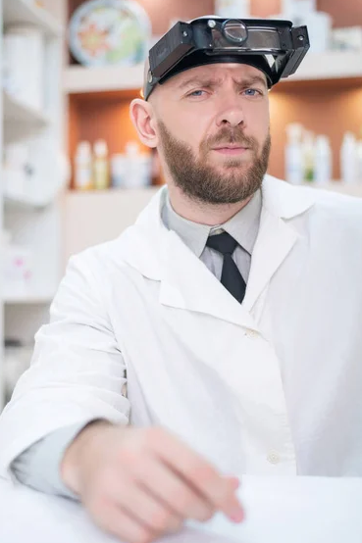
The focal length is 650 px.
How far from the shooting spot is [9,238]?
3.25 metres

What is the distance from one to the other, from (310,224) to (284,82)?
2173 millimetres

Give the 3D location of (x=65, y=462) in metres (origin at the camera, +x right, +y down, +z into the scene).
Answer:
(-0.15, 0.25, 0.83)

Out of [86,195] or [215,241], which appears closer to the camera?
[215,241]

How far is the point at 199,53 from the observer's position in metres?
1.27

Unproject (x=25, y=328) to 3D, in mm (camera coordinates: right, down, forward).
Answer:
(-845, 313, 3524)

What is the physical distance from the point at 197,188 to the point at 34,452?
2.26 ft

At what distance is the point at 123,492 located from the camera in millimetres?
636

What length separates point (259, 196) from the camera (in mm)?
1525

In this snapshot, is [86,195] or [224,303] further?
[86,195]

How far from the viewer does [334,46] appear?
3393mm

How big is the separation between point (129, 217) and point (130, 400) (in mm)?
2219

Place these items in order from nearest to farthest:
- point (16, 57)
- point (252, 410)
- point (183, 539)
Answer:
point (183, 539), point (252, 410), point (16, 57)

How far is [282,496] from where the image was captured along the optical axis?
2.39 feet

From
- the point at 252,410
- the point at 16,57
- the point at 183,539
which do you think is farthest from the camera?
the point at 16,57

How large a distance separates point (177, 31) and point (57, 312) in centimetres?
60

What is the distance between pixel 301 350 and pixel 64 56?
9.19ft

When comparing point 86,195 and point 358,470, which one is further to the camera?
point 86,195

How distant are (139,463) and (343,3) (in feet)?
11.2

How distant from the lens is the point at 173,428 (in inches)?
52.2

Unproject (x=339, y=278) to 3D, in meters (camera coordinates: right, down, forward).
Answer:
(0.35, 0.02, 1.41)

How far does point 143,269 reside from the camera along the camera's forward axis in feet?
4.66

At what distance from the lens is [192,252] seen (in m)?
1.44
